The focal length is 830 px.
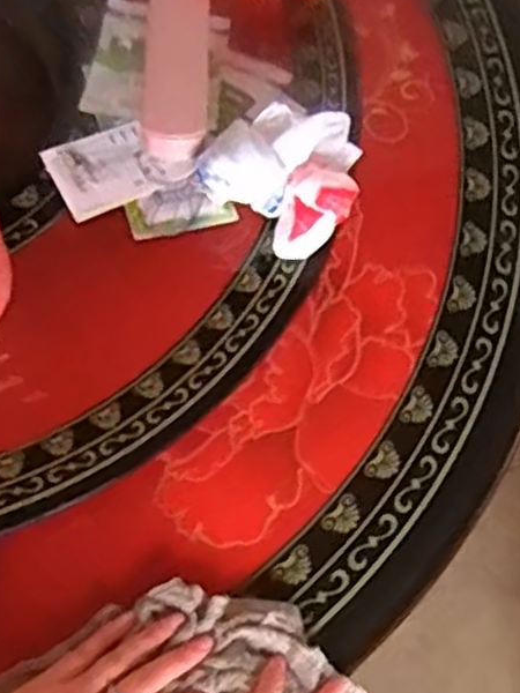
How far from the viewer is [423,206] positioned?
69.6 cm

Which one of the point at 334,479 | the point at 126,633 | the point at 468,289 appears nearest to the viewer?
the point at 126,633

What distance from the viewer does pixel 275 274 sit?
24.30 inches

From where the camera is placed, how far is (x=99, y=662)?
1.732ft

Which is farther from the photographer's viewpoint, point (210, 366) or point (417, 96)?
point (417, 96)

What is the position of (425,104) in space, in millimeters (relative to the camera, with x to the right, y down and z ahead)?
(145, -209, 729)

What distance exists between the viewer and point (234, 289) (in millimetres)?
614

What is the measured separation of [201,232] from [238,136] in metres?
0.08

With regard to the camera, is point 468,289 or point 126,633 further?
point 468,289

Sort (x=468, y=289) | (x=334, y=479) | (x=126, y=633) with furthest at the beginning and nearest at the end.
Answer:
(x=468, y=289) → (x=334, y=479) → (x=126, y=633)

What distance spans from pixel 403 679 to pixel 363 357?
2.237 ft

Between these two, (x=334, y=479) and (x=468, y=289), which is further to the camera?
(x=468, y=289)

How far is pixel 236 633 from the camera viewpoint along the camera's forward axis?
21.52 inches

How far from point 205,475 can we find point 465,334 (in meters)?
0.23

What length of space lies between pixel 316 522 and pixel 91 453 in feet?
0.55

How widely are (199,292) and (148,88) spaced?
15.1cm

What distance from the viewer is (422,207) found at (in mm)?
694

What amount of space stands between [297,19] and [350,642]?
501 millimetres

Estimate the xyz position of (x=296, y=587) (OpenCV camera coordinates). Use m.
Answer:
(0.026, 0.173, 0.581)

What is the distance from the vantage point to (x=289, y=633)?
1.801ft

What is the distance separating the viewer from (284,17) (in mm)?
705

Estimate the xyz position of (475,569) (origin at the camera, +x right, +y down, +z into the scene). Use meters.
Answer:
(0.312, 0.324, 1.168)

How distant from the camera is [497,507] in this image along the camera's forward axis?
1.18 meters
